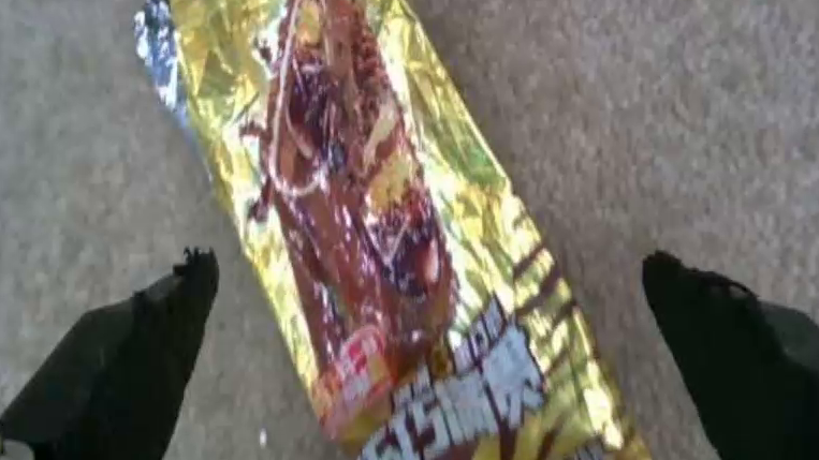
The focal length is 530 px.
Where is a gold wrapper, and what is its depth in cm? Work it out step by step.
Position in the image: (369, 206)
Edges: (258, 274), (494, 156)
Span in the image = √((494 − 258)² + (274 − 156)²) = 264 px
Physical span ≈ 7.2 cm
Distance from the camera = focal length × physical span / span in the image = 530 × 7.2 / 264 = 14.5 cm
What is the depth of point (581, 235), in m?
0.143
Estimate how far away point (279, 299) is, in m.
0.152
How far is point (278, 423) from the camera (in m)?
0.150
